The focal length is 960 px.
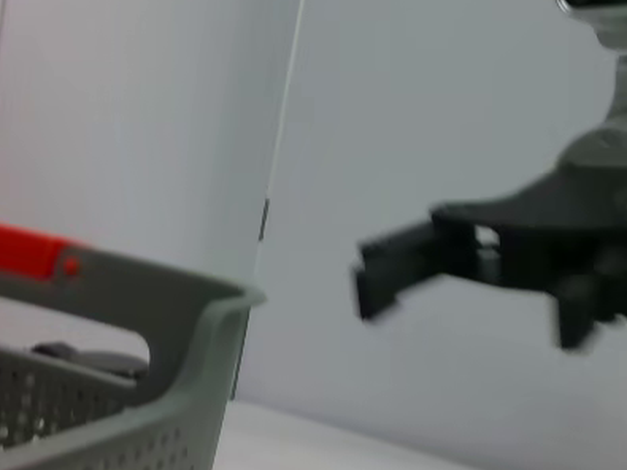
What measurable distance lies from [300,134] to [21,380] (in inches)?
19.18

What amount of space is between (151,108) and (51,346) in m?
0.257

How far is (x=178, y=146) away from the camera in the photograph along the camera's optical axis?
0.811 meters

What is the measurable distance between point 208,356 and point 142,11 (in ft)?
1.379

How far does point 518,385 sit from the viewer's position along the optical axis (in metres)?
0.884

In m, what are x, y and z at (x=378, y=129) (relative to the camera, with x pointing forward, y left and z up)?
(0.920, -0.062, 0.101)

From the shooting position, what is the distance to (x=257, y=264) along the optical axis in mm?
969

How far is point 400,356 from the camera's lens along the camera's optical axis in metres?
0.922

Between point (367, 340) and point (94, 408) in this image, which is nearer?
point (94, 408)

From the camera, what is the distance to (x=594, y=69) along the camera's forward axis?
2.781 feet

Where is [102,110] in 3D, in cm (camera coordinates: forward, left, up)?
(71.5, 15.3, 9.1)

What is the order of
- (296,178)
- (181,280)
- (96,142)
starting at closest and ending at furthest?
(181,280), (96,142), (296,178)

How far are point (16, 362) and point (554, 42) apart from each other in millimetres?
559

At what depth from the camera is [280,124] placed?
954 millimetres

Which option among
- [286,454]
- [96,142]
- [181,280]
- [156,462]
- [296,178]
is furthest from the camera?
[296,178]

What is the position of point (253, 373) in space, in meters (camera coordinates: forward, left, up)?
(0.977, 0.060, -0.139)

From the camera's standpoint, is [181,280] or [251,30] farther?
[251,30]

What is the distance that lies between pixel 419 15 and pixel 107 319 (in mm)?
519

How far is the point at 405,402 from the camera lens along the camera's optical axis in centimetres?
92.3

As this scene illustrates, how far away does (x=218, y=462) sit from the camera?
2.552 ft

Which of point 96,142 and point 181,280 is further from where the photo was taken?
point 96,142

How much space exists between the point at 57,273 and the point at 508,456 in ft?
1.726

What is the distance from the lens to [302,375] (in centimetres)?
95.8
